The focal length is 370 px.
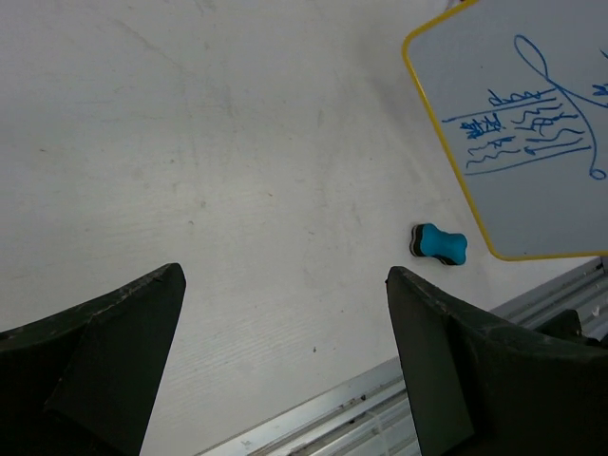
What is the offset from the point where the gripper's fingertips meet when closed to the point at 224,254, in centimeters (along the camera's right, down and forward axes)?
(-5.9, 0.3, 18.3)

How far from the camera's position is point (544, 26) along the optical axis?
30.0 centimetres

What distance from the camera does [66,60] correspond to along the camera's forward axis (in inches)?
11.37

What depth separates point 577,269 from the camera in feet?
1.981

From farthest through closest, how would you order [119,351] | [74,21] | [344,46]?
[344,46] → [74,21] → [119,351]

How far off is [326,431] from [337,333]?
9.4cm

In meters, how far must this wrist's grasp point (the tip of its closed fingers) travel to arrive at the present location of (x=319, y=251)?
0.231

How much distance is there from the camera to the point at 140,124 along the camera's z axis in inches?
12.21

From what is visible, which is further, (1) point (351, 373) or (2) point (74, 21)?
(1) point (351, 373)

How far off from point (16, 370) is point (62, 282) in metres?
0.246

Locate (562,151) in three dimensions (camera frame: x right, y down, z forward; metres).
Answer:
(0.245, -0.074, 0.340)

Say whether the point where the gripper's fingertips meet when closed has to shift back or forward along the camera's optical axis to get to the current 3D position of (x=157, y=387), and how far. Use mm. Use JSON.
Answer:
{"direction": "back", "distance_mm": 25}

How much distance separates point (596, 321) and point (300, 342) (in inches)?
21.90

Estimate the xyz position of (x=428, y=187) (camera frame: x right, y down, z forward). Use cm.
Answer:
(16.3, -5.4, 46.1)

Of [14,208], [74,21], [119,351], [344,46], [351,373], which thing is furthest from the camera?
[344,46]

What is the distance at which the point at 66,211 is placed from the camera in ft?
0.915

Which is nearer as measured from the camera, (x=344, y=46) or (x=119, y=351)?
(x=119, y=351)

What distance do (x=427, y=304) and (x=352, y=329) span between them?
29.7cm

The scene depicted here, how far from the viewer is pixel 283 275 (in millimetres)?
358

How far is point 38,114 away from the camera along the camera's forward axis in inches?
10.90

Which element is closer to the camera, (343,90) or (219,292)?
(219,292)

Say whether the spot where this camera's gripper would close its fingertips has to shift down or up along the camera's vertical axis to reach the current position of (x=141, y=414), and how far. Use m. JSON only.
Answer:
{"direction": "down", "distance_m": 0.039}

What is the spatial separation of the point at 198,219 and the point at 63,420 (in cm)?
25.7

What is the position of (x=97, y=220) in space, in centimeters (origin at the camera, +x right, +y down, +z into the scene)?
(-15.5, -0.8, 28.8)

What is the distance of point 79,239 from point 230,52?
0.218m

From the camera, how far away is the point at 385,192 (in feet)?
1.401

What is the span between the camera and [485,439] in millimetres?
75
